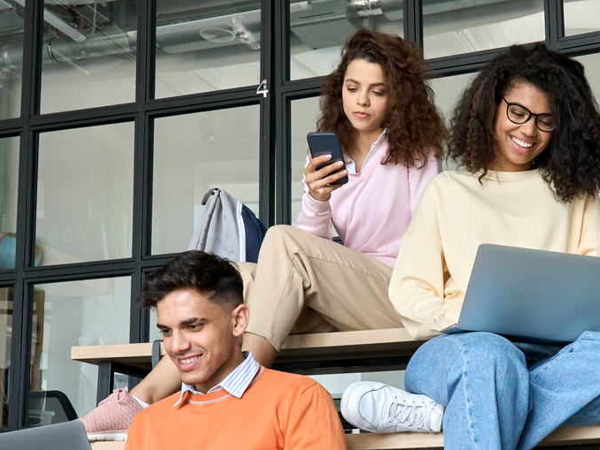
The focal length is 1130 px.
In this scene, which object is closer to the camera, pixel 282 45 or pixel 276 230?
pixel 276 230

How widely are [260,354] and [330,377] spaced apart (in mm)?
809

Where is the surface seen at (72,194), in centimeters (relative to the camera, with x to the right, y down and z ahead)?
(-71, -9, 371)

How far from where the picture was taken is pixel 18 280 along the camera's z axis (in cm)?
369

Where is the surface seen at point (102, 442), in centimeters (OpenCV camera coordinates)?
(-42, 47, 246)

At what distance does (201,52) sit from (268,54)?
0.77ft

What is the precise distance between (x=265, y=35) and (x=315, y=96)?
0.27 meters

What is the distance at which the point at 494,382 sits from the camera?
195cm

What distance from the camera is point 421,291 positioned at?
2.31m

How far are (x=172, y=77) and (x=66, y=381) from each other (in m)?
1.00

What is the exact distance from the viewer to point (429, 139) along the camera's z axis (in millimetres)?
2795

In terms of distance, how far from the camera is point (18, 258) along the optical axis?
371cm

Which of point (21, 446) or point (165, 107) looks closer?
point (21, 446)

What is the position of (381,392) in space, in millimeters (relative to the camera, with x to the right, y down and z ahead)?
(153, 316, 2116)

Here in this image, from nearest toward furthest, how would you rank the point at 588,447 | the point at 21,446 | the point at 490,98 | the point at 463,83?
1. the point at 21,446
2. the point at 588,447
3. the point at 490,98
4. the point at 463,83

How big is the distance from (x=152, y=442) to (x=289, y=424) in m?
0.27

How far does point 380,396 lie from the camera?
2.11 meters

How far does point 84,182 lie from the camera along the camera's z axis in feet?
12.2

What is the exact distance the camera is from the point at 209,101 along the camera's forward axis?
11.7 feet

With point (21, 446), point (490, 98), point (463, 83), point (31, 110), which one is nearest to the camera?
point (21, 446)

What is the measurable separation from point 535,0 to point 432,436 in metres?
1.59

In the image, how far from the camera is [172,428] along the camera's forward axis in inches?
78.1
